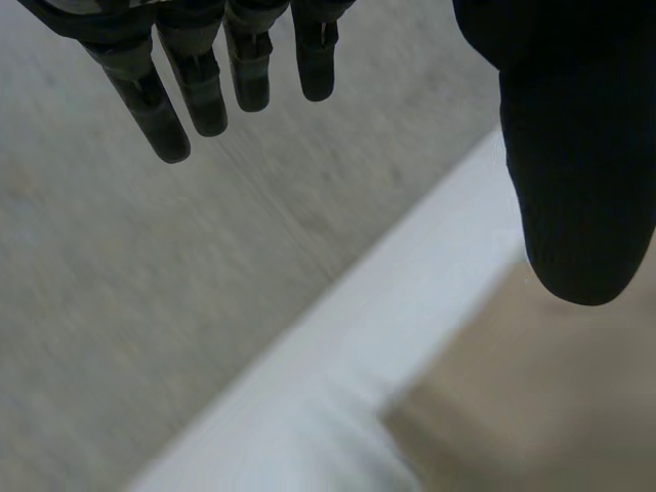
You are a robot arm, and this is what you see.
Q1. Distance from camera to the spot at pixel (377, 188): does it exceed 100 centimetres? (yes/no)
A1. No

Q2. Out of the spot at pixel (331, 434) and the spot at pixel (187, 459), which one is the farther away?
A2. The spot at pixel (187, 459)

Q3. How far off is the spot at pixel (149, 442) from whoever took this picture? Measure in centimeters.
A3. 57.0 centimetres

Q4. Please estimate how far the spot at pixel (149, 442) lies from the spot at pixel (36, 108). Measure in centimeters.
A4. 48.0 centimetres

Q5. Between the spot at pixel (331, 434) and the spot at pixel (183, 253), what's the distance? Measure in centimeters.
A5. 34.1 centimetres

